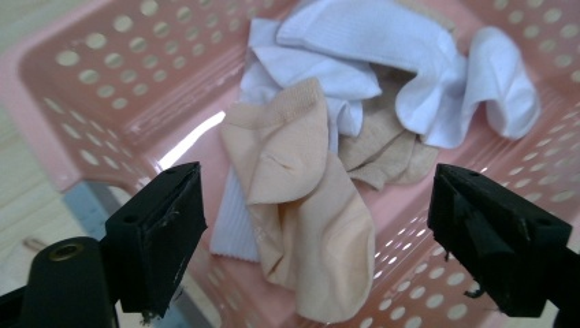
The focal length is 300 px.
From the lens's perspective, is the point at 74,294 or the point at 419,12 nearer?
the point at 74,294

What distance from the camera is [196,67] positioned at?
0.204m

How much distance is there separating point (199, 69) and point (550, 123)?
252 millimetres

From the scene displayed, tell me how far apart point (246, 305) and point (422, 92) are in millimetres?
165

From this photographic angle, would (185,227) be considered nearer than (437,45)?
Yes

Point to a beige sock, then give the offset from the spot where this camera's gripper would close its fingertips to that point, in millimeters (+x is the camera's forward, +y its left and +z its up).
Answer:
[301, 205], offset (39, 4, -14)

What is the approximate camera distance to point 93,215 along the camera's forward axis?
11.0 centimetres

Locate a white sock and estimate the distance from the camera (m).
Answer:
[354, 66], 0.181 m

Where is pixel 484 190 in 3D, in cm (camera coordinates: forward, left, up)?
(7.7, -5.1, -0.7)

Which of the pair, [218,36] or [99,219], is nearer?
[99,219]

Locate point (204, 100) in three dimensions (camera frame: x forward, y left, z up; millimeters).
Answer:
(208, 60, 45)

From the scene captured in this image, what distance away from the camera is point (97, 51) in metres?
0.145

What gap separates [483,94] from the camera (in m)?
0.171

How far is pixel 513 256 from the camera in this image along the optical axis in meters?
0.066

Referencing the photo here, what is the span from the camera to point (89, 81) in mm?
155

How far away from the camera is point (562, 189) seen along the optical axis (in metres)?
0.142

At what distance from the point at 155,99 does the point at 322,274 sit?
0.154 meters

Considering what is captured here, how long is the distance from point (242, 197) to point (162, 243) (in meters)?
0.118

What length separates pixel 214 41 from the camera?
198 millimetres
